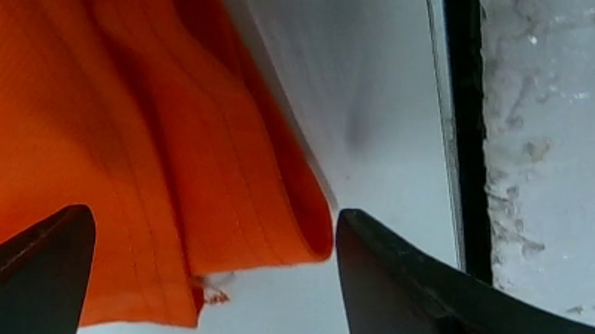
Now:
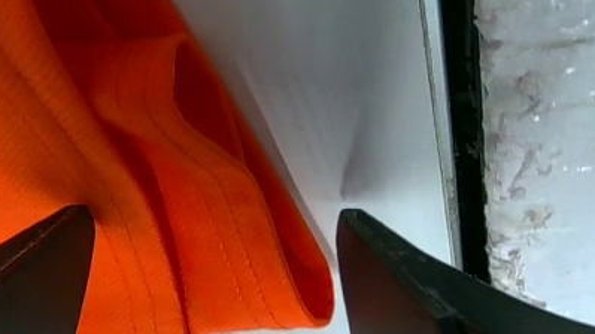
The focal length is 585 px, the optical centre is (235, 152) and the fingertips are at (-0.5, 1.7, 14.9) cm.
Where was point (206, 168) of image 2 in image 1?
[206, 88]
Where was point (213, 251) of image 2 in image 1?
[213, 181]
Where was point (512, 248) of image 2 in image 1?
[510, 185]
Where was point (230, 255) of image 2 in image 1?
[229, 186]
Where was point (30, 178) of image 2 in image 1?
[31, 102]
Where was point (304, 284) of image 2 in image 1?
[304, 218]
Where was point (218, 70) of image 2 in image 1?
out of view
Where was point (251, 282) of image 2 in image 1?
[250, 215]
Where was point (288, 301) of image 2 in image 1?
[287, 235]
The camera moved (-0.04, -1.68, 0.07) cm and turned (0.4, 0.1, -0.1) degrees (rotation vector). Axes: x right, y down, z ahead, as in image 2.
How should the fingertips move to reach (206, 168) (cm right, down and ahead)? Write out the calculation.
Same point in image 1: (206, 88)
Lens distortion: small
Without the rotation = (206, 88) rotated by (-0.4, -0.1, 0.1) degrees = (205, 92)
Shift in y = 92 − 168 = -76 px
Pixels from centre = 92 − 152 = -60 px
Depth = (focal length × move down − pixels from centre × move ahead) ÷ shift = (585 × (-1.68) − (-60) × 0.07) ÷ (-76) = (-982.8 − (-4.2)) ÷ (-76) = -978.6 ÷ (-76) = 12.9 cm
Right of the camera = (x − centre x) × depth ÷ focal length = (206 − 235) × 12.9 ÷ 585 = -0.6 cm
Down from the camera = (y − centre y) × depth ÷ focal length = (168 − 152) × 12.9 ÷ 585 = 0.4 cm
Offset = (right, down, depth) − fingertips = (-0.6, 0.4, 12.9) − (-0.5, 1.7, 14.9) = (-0.1, -1.3, -2.0) cm
Between the fingers? no
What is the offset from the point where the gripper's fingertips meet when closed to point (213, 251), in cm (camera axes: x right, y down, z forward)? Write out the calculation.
Same point in image 1: (213, 181)
Lens distortion: small
Without the rotation = (213, 181) rotated by (-0.4, -0.1, 0.1) degrees = (212, 185)
Shift in y = 185 − 251 = -66 px
Pixels from centre = 185 − 152 = 33 px
Depth = (focal length × move down − pixels from centre × move ahead) ÷ shift = (585 × (-1.68) − 33 × 0.07) ÷ (-66) = (-982.8 − 2.31) ÷ (-66) = -985.11 ÷ (-66) = 14.9 cm
Right of the camera = (x − centre x) × depth ÷ focal length = (213 − 235) × 14.9 ÷ 585 = -0.6 cm
Down from the camera = (y − centre y) × depth ÷ focal length = (251 − 152) × 14.9 ÷ 585 = 2.5 cm
Offset = (right, down, depth) − fingertips = (-0.6, 2.5, 14.9) − (-0.5, 1.7, 14.9) = (-0.1, 0.8, 0.0) cm
Between the fingers? yes
